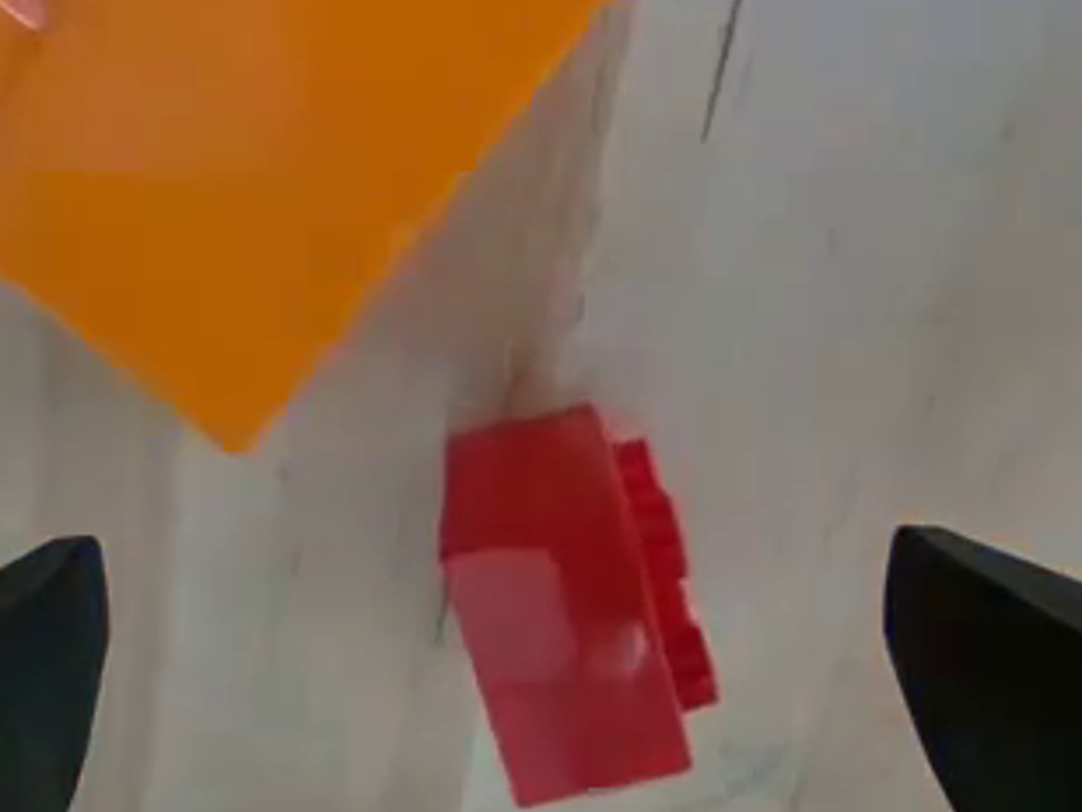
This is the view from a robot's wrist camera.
What's the biggest dimension of the red block located at x=565, y=544 in cm?
4.2 centimeters.
What gripper opening do I need for the red block located at x=565, y=544 in cm?
2.5 centimeters.
Now find how far the red block located at x=565, y=544 is from the orange block located at x=222, y=89. [cm]
5.4 centimeters.
